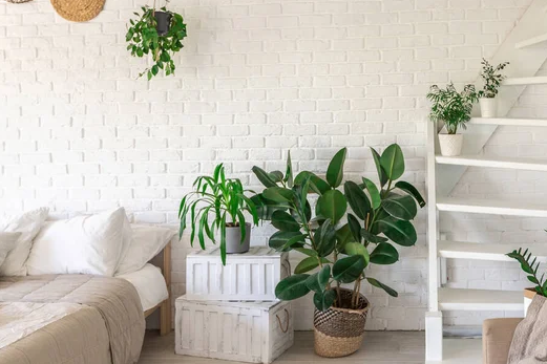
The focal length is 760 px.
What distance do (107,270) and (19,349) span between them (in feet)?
4.35

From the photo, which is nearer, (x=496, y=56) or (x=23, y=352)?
(x=23, y=352)

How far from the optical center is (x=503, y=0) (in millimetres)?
4845

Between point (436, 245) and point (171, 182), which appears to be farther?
point (171, 182)

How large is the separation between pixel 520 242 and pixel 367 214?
42.7 inches

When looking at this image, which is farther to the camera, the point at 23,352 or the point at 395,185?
the point at 395,185

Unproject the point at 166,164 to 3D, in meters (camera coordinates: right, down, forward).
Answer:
(-0.73, -0.12, 5.17)

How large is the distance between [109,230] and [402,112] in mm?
2038

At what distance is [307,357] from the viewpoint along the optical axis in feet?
15.1

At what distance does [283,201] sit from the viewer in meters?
4.59

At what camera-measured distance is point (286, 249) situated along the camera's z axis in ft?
14.9

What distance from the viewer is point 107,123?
17.1 ft

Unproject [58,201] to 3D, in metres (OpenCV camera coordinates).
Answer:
(-1.50, 0.14, 5.26)

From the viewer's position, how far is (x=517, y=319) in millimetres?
3092

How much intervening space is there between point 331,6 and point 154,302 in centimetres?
224

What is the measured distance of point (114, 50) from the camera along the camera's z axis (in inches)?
203

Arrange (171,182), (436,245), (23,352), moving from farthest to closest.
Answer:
(171,182) → (436,245) → (23,352)

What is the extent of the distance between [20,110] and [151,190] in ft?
3.53

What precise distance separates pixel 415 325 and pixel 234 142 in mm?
1734

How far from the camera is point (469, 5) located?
488 cm

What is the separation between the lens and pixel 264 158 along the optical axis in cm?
509

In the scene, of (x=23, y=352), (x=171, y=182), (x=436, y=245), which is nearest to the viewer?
(x=23, y=352)

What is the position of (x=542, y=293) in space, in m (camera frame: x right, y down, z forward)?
(1.29, 0.53, 3.60)
